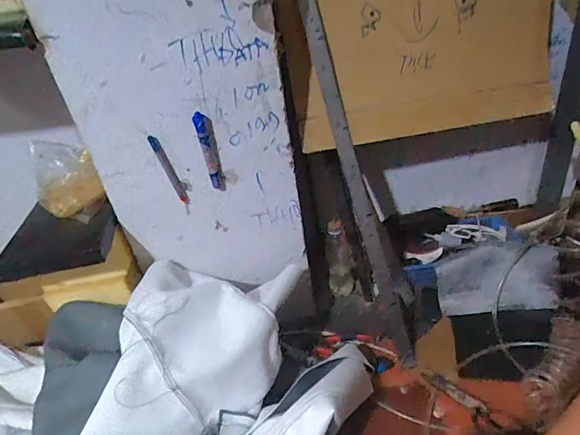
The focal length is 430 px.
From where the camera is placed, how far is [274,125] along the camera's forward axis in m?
0.694

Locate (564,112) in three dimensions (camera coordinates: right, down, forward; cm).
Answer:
(60.1, -23.2, 88.7)

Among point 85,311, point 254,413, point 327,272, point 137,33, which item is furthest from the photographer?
point 327,272

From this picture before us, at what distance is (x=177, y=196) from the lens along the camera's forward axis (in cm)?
74.6

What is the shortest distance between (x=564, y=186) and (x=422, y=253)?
0.401 meters

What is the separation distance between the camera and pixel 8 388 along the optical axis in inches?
31.93

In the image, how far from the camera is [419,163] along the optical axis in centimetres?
98.1

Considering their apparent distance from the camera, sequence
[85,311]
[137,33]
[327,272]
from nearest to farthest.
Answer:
[137,33] < [85,311] < [327,272]

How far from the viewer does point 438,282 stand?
902 millimetres

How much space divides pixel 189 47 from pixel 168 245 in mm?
352

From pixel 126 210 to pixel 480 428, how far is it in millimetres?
702

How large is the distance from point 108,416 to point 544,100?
113.2 cm

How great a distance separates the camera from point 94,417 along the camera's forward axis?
22.67 inches

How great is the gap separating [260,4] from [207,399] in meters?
0.572

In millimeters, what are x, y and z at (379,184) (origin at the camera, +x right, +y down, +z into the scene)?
(219, -81, 1025)

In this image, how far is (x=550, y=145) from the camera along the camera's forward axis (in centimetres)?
94.2

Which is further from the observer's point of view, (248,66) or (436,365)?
(436,365)

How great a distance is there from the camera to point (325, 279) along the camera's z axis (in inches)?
38.75

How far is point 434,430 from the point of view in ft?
2.323

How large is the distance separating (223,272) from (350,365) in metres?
0.299

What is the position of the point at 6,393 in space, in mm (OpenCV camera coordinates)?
(-503, 313, 802)

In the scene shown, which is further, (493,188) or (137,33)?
(493,188)

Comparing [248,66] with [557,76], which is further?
[557,76]
